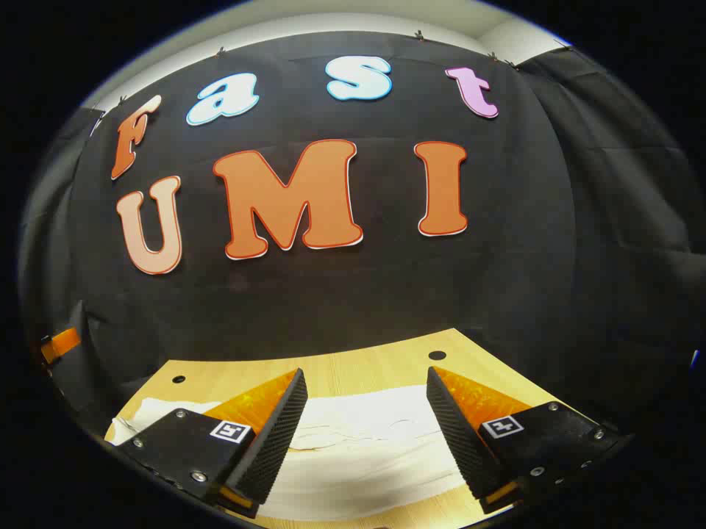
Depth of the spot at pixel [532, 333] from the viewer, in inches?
about 25.8 in
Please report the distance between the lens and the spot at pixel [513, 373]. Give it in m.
about 0.445 m
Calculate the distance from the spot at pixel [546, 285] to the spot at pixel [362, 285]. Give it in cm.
about 66.3 cm
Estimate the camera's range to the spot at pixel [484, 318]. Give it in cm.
about 76.9 cm
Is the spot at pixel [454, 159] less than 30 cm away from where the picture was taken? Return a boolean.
false
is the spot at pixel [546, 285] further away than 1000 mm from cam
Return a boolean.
false
